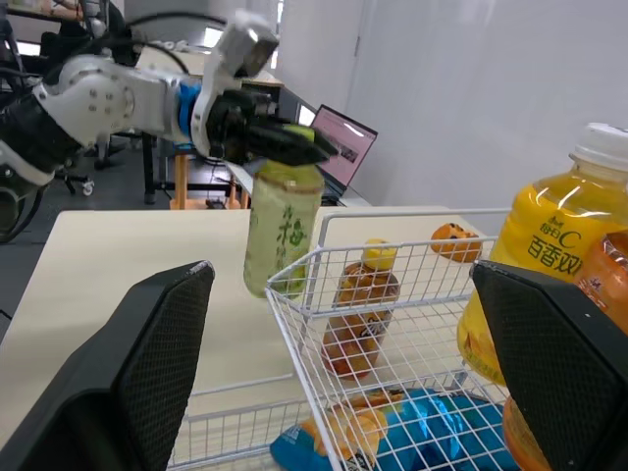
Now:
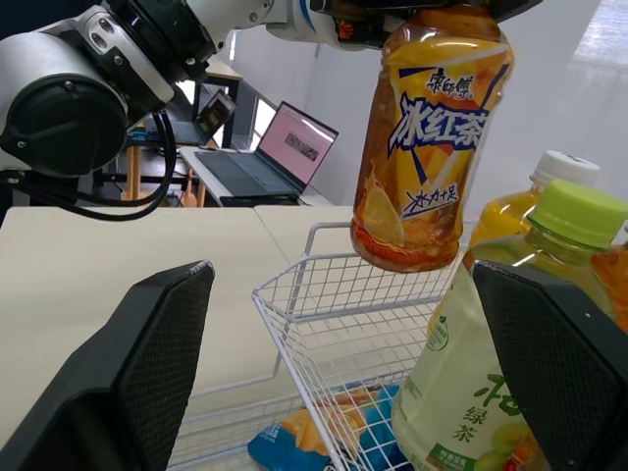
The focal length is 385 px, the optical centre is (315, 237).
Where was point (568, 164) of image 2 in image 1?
[615, 136]
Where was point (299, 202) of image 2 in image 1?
[338, 204]
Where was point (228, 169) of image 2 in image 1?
hidden
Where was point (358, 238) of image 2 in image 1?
moved
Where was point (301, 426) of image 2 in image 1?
hidden
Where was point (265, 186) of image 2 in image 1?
hidden
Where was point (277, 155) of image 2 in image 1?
hidden
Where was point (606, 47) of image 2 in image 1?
out of view
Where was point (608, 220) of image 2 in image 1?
out of view
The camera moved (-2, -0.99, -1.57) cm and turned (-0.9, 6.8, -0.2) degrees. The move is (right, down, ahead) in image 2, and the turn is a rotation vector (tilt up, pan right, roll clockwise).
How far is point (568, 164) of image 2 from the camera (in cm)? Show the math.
Same point in image 1: (615, 136)
Lens distortion: small
With the camera's turn undone = (615, 136) rotated by (0.9, -6.8, 0.2) degrees = (549, 139)
Disparity in y = 139 - 164 = -25 px
Pixels from centre = 139 - 237 = -98 px
Depth = (focal length * move down - pixels from centre * move ahead) / disparity = (385 * (-0.99) - (-98) * (-1.57)) / (-25) = (-381.15 - 153.86) / (-25) = -535.01 / (-25) = 21.4 cm
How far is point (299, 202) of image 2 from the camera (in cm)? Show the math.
Same point in image 1: (338, 204)
Lens distortion: small
With the camera's turn undone = (338, 204) rotated by (0.9, -6.8, 0.2) degrees = (292, 198)
Disparity in x = 292 - 299 = -7 px, too small to triangulate
Depth by eye ≈ 114.9 cm
